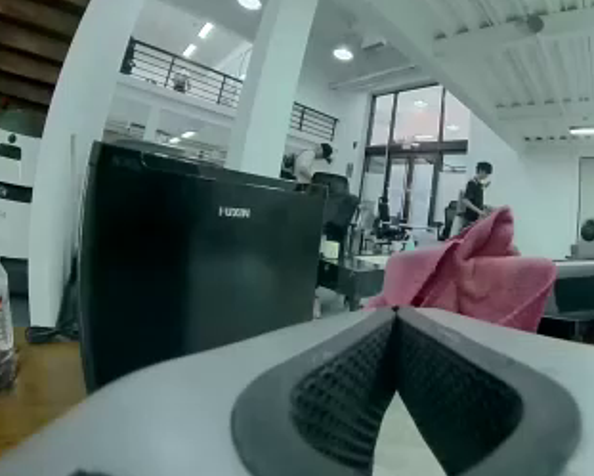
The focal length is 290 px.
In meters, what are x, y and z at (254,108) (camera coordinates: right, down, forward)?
(-0.234, -0.628, 1.372)

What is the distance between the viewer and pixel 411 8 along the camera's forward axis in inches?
71.33

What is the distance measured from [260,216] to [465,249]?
0.42 metres

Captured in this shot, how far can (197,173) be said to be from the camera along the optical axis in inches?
18.35

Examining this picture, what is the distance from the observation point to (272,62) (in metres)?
1.35

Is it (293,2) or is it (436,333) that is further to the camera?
(293,2)

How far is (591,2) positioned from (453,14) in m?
1.18

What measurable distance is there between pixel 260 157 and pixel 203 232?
105.3 cm

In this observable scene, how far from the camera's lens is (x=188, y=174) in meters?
0.45

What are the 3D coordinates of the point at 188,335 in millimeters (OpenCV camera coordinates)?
(-186, 166, 511)

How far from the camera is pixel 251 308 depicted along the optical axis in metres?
0.57

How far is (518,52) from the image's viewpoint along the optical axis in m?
1.86

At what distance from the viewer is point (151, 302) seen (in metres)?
0.46

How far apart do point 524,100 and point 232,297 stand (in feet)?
14.01

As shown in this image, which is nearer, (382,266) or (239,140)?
(239,140)

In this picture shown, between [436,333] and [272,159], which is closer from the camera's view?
[436,333]

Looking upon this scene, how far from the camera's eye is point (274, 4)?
1360 millimetres

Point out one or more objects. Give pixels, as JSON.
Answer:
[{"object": "railed mezzanine", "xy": [184, 77]}]
